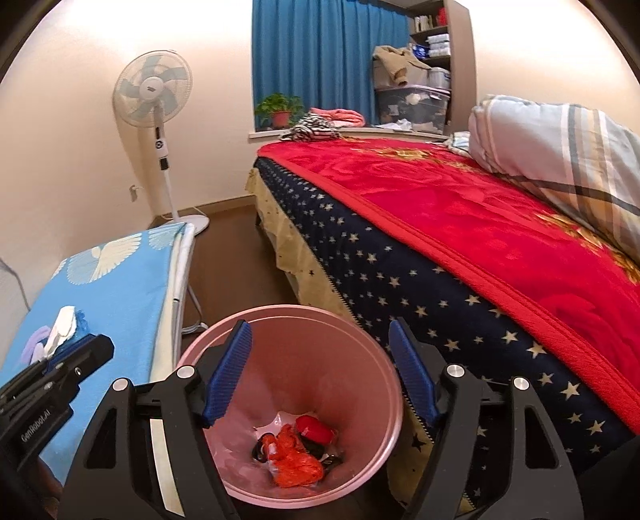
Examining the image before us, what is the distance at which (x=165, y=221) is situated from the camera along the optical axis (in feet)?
4.489

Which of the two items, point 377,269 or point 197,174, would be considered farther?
point 197,174

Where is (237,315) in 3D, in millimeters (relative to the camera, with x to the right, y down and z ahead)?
(-109, 69, 309)

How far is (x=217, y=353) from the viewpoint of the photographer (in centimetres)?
8.4

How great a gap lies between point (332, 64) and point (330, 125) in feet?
5.110

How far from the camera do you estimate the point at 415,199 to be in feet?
0.922

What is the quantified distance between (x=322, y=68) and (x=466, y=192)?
7.470 ft

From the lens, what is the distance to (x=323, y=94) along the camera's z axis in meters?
1.927

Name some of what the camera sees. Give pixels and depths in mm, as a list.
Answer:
- bin (288,310): 327 mm
- red bag (315,428): 378 mm
- crumpled orange plastic bag (297,464): 262 mm

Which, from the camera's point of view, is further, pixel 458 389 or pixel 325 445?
pixel 325 445

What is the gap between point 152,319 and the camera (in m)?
0.276

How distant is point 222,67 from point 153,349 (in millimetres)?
1635

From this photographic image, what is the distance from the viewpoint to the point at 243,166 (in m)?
1.502

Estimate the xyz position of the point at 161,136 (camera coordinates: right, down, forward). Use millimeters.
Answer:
(-874, -698, 1013)

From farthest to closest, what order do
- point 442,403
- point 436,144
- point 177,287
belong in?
point 436,144
point 177,287
point 442,403

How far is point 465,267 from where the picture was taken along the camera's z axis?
0.166 m

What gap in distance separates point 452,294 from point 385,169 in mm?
300

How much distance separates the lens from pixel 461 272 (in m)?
0.164
